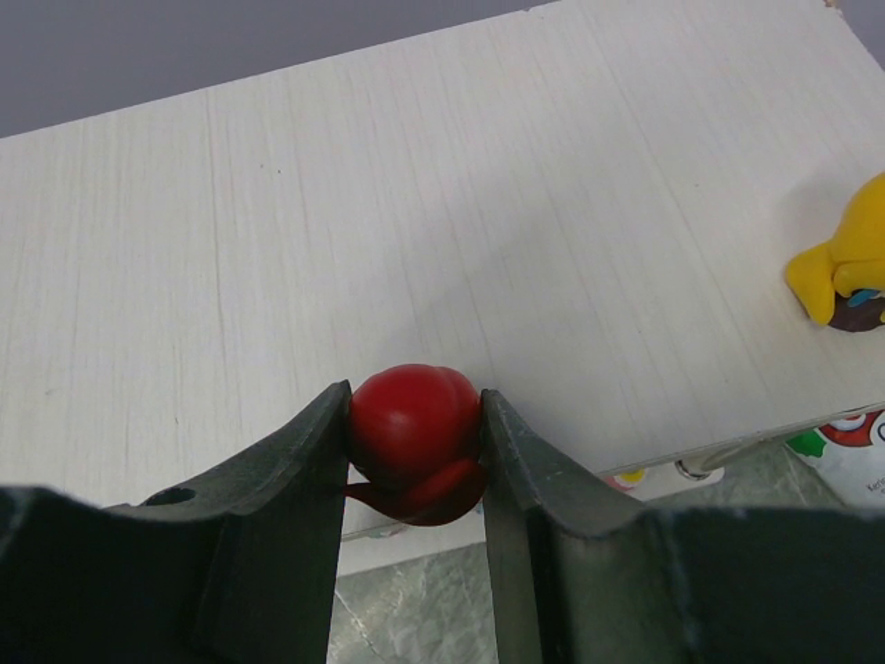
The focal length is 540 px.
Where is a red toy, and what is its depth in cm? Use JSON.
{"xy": [412, 448], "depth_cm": 11.7}
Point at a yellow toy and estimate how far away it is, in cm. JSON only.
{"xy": [837, 277], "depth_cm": 15.1}
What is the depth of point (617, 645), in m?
0.042
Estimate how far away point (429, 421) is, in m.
0.119
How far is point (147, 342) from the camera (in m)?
0.192
